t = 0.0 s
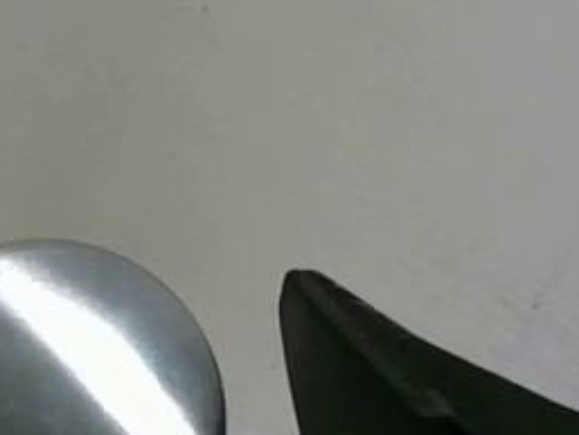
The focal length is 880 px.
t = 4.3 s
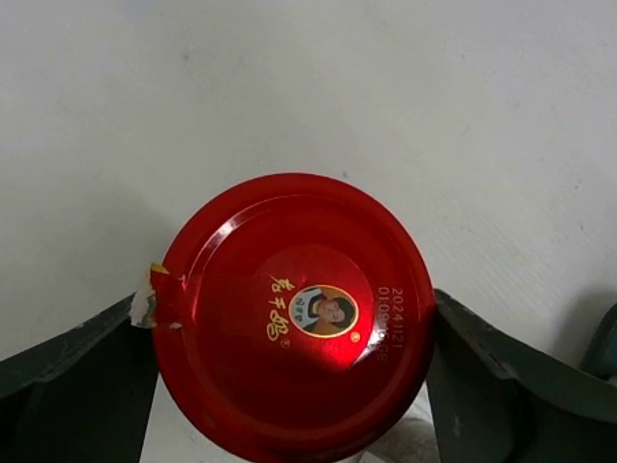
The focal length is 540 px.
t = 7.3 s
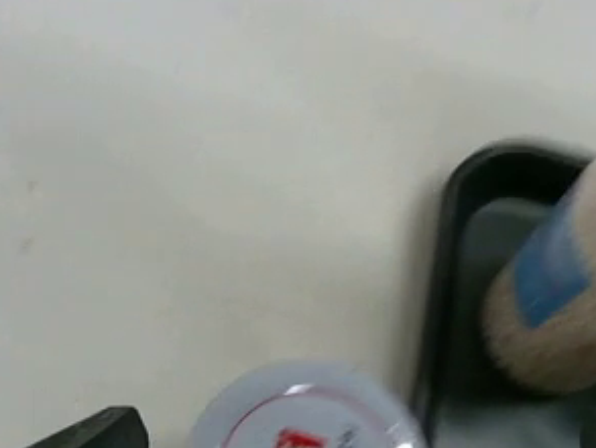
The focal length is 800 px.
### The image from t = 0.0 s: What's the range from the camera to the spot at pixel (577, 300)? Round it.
33cm

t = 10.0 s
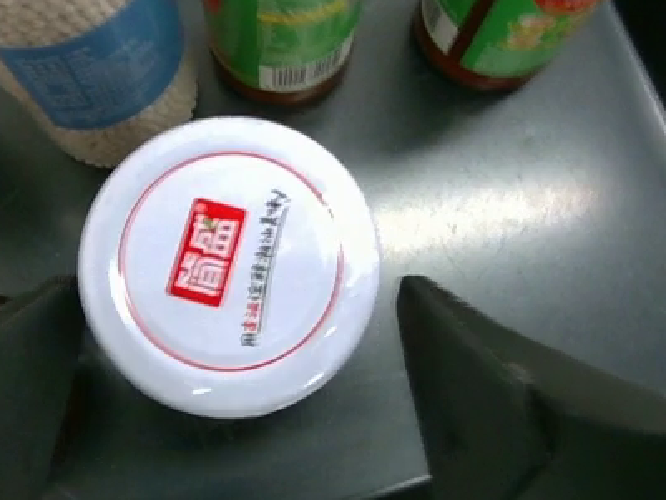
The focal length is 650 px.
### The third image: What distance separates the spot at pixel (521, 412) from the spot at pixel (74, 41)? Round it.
23cm

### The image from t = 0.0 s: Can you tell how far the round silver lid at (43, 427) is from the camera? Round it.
13cm

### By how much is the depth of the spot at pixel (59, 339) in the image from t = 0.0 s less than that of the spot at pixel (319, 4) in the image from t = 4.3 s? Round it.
15cm

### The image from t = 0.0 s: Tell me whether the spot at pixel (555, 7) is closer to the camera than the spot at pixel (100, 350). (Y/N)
N

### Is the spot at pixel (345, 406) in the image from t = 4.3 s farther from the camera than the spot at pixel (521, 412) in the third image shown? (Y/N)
N

